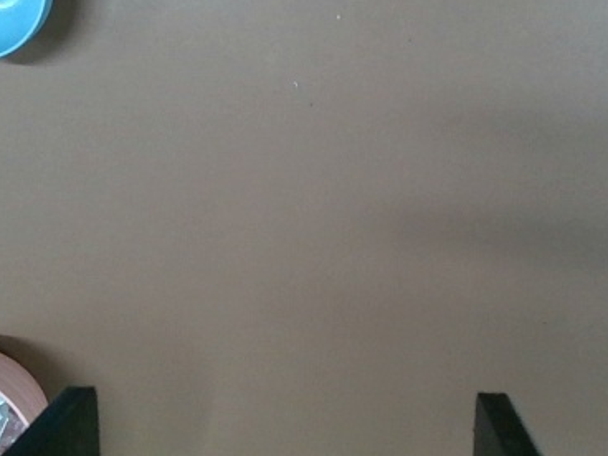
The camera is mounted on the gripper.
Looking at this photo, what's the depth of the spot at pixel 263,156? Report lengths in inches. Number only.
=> 23.7
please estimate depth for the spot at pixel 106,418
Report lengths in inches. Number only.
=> 27.6
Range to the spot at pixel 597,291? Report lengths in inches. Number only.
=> 24.5
